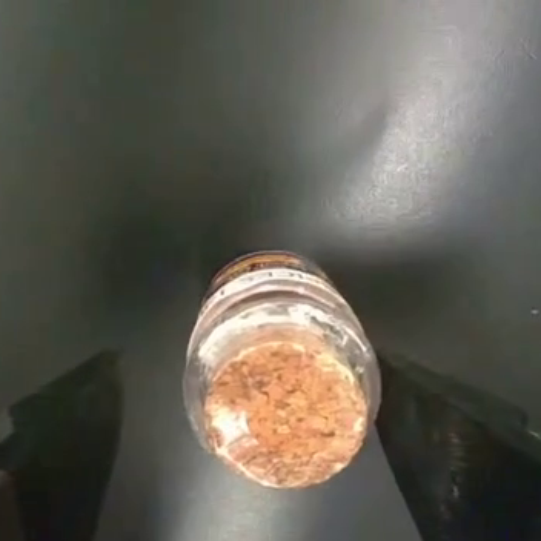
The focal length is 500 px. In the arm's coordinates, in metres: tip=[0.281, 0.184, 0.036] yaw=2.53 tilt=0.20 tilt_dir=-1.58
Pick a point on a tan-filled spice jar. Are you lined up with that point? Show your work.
Tan-filled spice jar: at (282, 371)
Where the gripper would land: (248, 368)
Error right in the picture ≈ 0.006 m
Error up in the picture ≈ 0.007 m
Picture right, in the arm's axes = (cos(yaw), sin(yaw)) = (cos(2.53), sin(2.53)) = (-0.819, 0.574)
Picture up, in the arm's axes = (-sin(yaw), cos(yaw)) = (-0.574, -0.819)
Move = error right * picture right + error up * picture up = 0.006 * (-0.819, 0.574) + 0.007 * (-0.574, -0.819) = (-0.009, -0.002) m
Target = tip + move = (0.281, 0.184) + (-0.009, -0.002) = (0.272, 0.182) m
Distance to move = sqrt((-0.009)^2 + (-0.002)^2) = 0.009 m
Lined up (within 0.02 m)? 0.009 < 0.02, so yes
